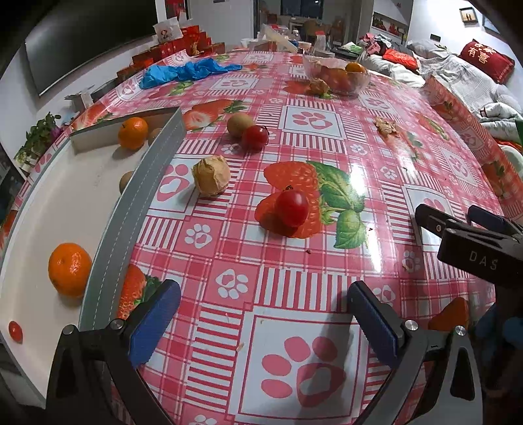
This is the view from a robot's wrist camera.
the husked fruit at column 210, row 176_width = 28 millimeters
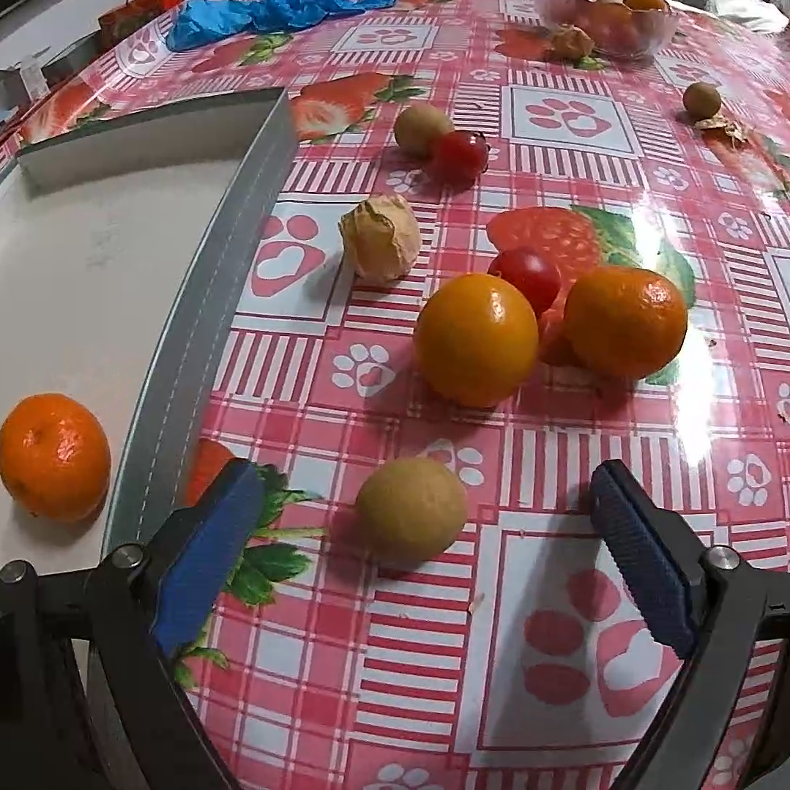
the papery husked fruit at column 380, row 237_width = 27 millimeters
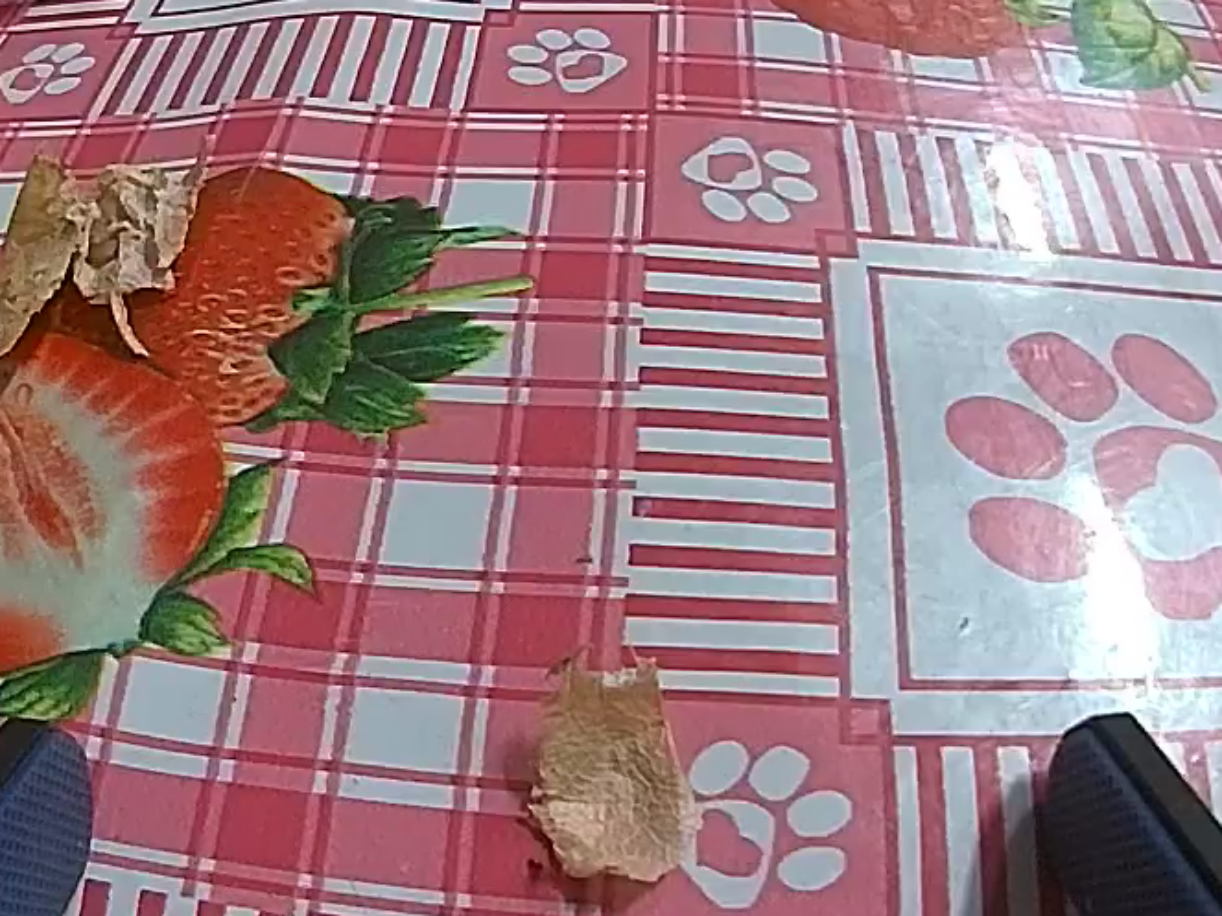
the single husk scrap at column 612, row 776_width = 16 millimeters
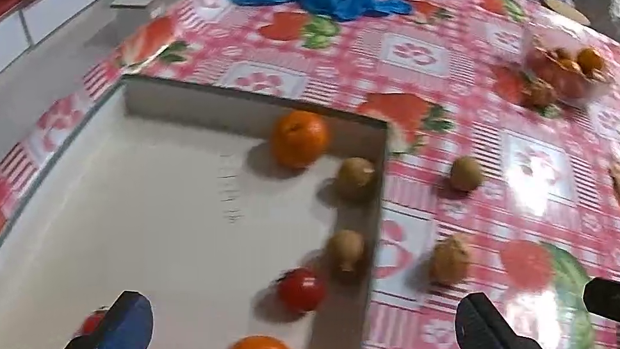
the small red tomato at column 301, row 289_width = 25 millimeters
